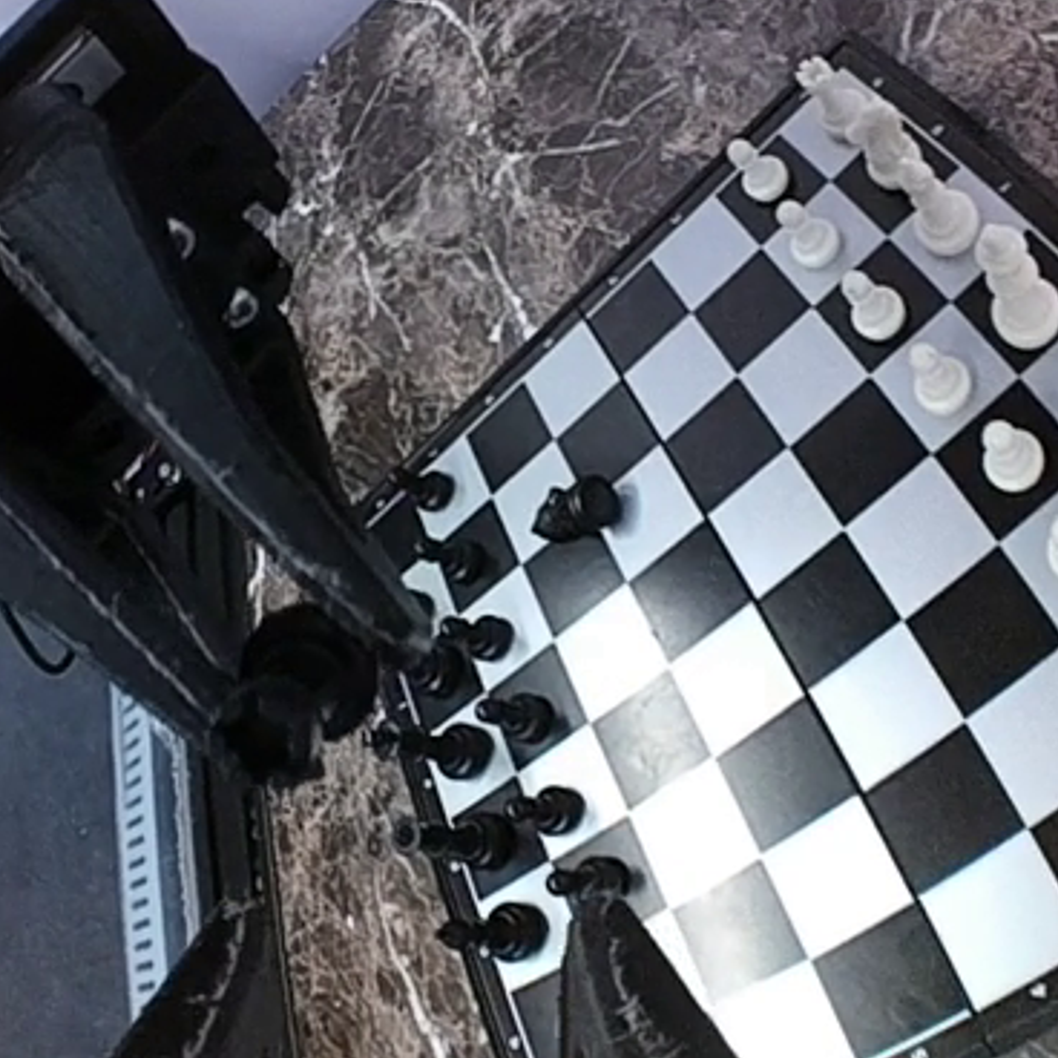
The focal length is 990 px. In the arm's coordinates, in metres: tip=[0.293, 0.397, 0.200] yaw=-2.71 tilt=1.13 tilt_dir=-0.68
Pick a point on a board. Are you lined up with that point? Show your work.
Board: pixel (898, 806)
Spot straight below the gripper: (902, 898)
Offset right in the image ~ 0.001 m
Offset up in the image ~ 0.024 m
Image right, in the arm's axes = (cos(yaw), sin(yaw)) = (cos(-2.71), sin(-2.71)) = (-0.908, -0.418)
Image up, in the arm's axes = (-sin(yaw), cos(yaw)) = (0.418, -0.908)
Move = offset right * image right + offset up * image up = 0.001 * (-0.908, -0.418) + 0.024 * (0.418, -0.908) = (0.009, -0.022) m
New position = tip + move = (0.293, 0.397) + (0.009, -0.022) = (0.302, 0.375) m
Length of the move = sqrt(0.009**2 + (-0.022)**2) = 0.024 m
Lined up (within 0.02 m)? 0.024 >= 0.02, so no
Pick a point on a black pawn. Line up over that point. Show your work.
Black pawn: pixel (521, 714)
Spot straight below the gripper: (902, 898)
Offset right in the image ~ -0.110 m
Offset up in the image ~ 0.069 m
Image right, in the arm's axes = (cos(yaw), sin(yaw)) = (cos(-2.71), sin(-2.71)) = (-0.908, -0.418)
Image up, in the arm's axes = (-sin(yaw), cos(yaw)) = (0.418, -0.908)
Move = offset right * image right + offset up * image up = -0.110 * (-0.908, -0.418) + 0.069 * (0.418, -0.908) = (0.129, -0.017) m
New position = tip + move = (0.293, 0.397) + (0.129, -0.017) = (0.422, 0.380) m
Length of the move = sqrt(0.129**2 + (-0.017)**2) = 0.130 m
Lined up before the move (within 0.02 m)? 0.130 >= 0.02, so no
